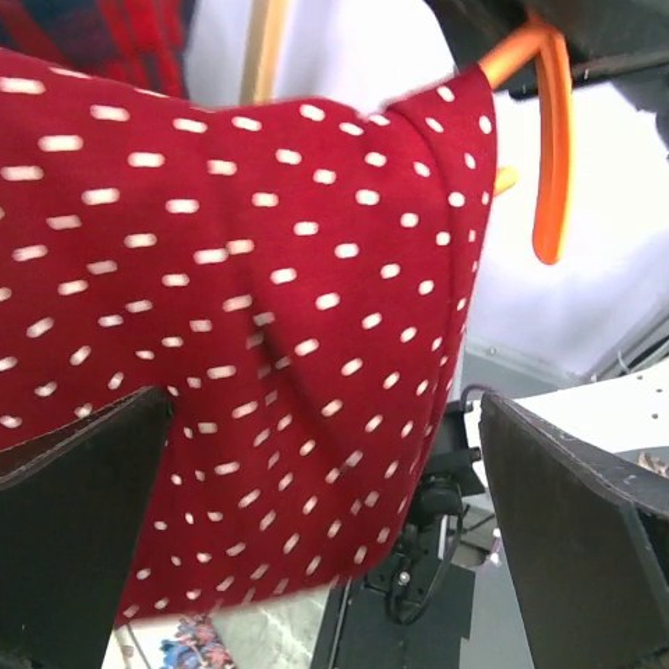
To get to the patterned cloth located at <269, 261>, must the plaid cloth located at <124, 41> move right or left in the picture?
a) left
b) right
b

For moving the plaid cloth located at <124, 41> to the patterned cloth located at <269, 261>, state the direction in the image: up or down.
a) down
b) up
a

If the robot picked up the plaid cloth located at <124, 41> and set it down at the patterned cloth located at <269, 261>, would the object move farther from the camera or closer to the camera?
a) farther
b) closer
b

